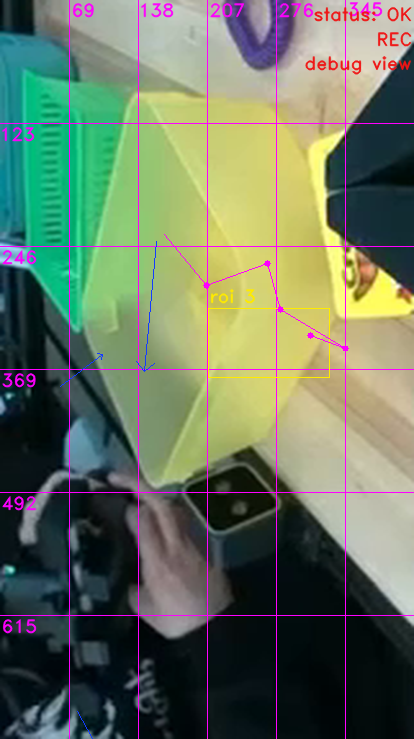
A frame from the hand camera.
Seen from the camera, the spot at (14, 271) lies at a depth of 84.2 centimeters.
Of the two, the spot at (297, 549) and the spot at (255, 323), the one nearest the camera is the spot at (255, 323).
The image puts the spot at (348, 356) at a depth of 38.7 centimeters.
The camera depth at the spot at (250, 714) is 52.3 centimeters.
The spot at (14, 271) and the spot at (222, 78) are 46.0 centimeters apart.
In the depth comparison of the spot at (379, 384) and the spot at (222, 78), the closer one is the spot at (379, 384).
